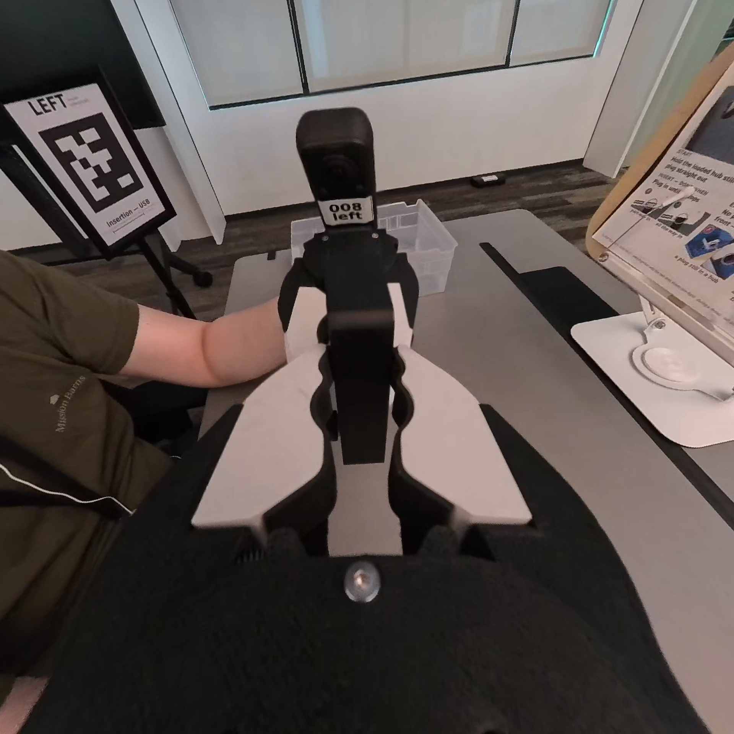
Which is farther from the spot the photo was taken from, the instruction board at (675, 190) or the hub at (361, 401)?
The instruction board, it's more distant.

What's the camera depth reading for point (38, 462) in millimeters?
About 317 millimeters.

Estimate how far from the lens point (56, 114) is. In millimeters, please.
601 millimeters from the camera.

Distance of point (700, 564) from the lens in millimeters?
It's about 294 millimeters away.

